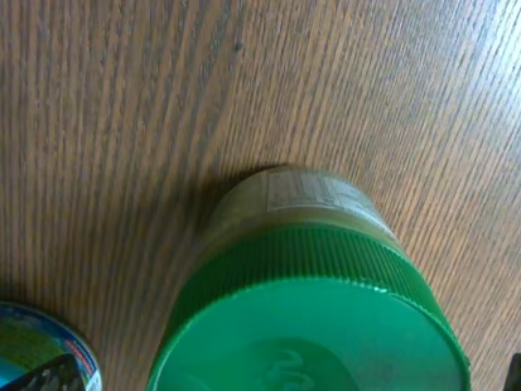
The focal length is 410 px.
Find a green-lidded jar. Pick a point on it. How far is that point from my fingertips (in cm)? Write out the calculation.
Where the fingertips would meet: at (295, 376), depth ≈ 9.5 cm
Green-lidded jar: at (313, 363), depth ≈ 7.6 cm
Forward = object depth - fingertip depth = 7.6 - 9.5 = -1.9 cm
Right of the fingertips ≈ 0.3 cm
Down from the fingertips ≈ -0.9 cm
Total distance = √(forward² + right² + down²) = √((-1.9)² + 0.3² + (-0.9)²) = 2.1 cm
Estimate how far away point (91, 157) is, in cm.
14.3
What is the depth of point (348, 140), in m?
0.144
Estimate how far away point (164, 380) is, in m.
0.076
